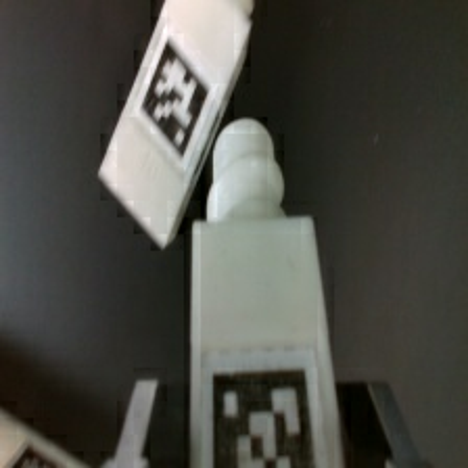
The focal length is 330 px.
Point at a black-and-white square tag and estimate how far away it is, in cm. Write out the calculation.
Pixel: (174, 99)
Edges: (150, 89), (202, 110)
Size in the image = sqrt((202 - 150)^2 + (110 - 89)^2) = 56 px
Actual size: about 2.1 cm
Depth = focal length * actual size / size in the image = 330 * 2.1 / 56 = 12.4 cm
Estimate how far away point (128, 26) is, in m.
0.157
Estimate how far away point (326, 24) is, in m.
0.162
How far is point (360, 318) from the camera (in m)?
0.168
